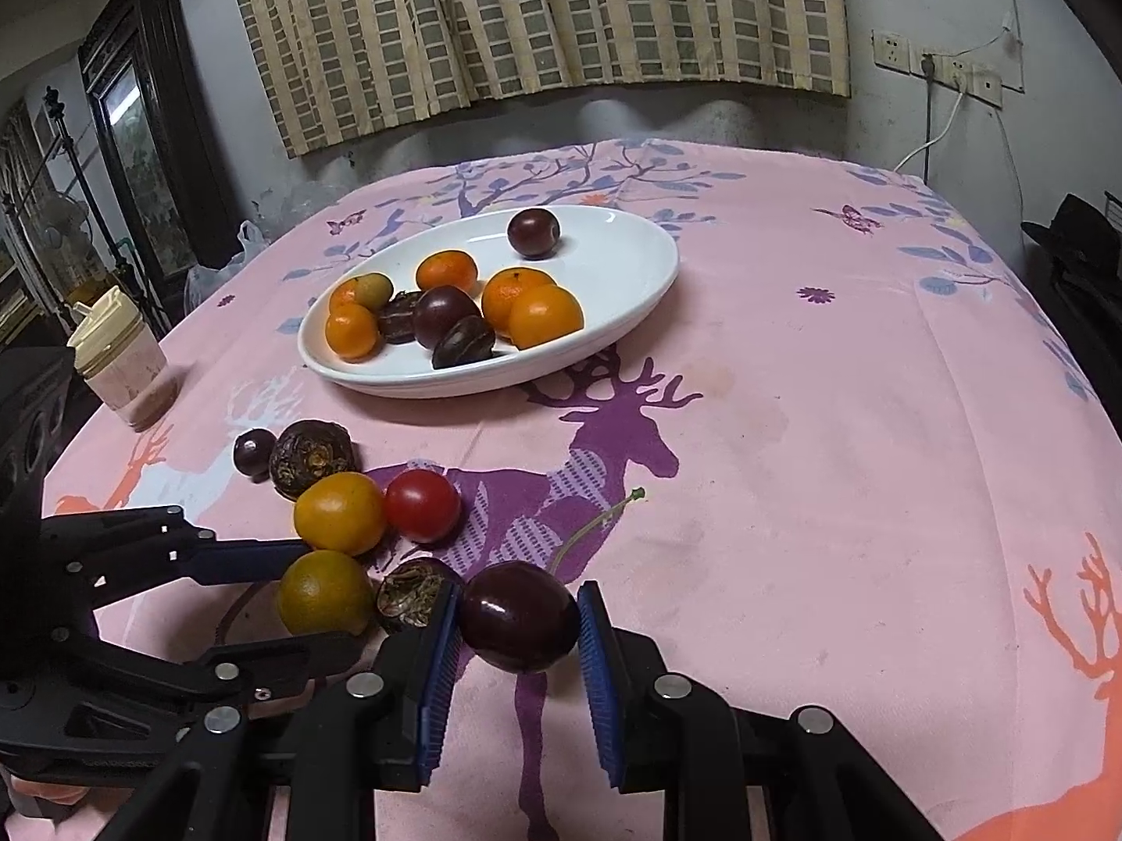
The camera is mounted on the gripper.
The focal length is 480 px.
If the picture were reflected across its vertical centre line, is the dark wrinkled fruit at pixel (311, 451) then to the left or right of the glossy dark cherry at pixel (519, 617)?
=> Right.
Which way would a fan aimed from the dark wrinkled fruit at pixel (311, 451) at the glossy dark cherry at pixel (519, 617) push the air, left or right as seen by the camera?
=> Right.
If they were exactly equal in size, which would fill less of the frame: the glossy dark cherry at pixel (519, 617) or the dark wrinkled fruit at pixel (311, 451)?
=> The dark wrinkled fruit.
Turning the photo upside down by spinning it 180 degrees, on which side would the pink cloth at pixel (858, 433) appear, left or right?
=> Left.
